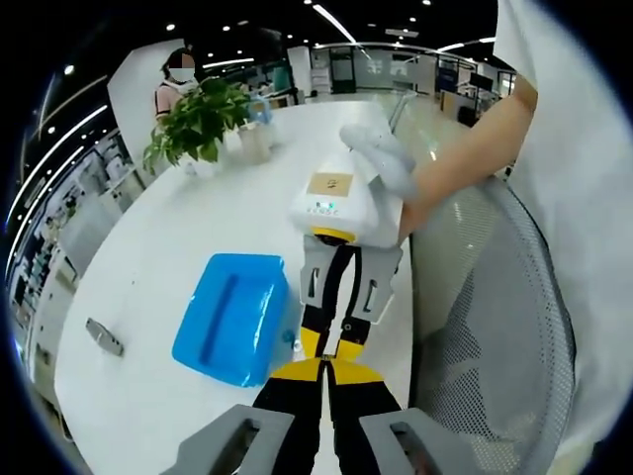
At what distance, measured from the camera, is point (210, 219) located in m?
0.439

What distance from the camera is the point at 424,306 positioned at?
269 mm

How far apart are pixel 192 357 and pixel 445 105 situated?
13.525 feet

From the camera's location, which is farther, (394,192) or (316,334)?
(316,334)

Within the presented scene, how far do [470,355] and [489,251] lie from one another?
4.96 inches

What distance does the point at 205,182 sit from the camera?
1.909ft

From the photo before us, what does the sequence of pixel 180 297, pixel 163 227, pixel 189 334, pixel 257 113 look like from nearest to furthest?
pixel 189 334, pixel 180 297, pixel 163 227, pixel 257 113

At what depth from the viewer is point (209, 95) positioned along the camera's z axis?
40.3 centimetres

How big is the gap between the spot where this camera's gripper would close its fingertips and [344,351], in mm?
56

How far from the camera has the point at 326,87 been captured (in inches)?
157.77

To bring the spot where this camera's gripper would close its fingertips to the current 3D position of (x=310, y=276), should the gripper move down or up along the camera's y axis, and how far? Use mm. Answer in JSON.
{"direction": "up", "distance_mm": 41}

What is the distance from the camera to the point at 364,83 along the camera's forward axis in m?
3.919

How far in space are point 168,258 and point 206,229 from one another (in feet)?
0.379

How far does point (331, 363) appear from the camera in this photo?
10.1 cm

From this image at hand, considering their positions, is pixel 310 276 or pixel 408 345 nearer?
pixel 310 276

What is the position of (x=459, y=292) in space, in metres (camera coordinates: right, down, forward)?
(0.170, 0.046, 0.228)

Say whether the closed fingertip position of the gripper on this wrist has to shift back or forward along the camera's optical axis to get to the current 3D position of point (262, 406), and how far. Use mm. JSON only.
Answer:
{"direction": "back", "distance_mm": 57}

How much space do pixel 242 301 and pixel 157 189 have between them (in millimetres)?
813

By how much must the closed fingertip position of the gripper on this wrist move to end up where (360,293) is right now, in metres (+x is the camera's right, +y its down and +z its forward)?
(0.023, -0.029, 0.049)

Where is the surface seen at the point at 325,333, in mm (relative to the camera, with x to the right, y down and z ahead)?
(-1, 70, 179)

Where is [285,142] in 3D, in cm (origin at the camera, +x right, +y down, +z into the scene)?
(-15.8, -42.7, 69.2)

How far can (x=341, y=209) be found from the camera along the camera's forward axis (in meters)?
0.105

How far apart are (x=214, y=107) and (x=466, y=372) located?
765 millimetres

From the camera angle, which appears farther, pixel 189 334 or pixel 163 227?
pixel 163 227

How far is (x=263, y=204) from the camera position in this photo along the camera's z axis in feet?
1.454

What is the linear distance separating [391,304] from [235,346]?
0.218 m

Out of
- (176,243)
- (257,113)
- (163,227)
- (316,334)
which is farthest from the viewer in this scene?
(257,113)
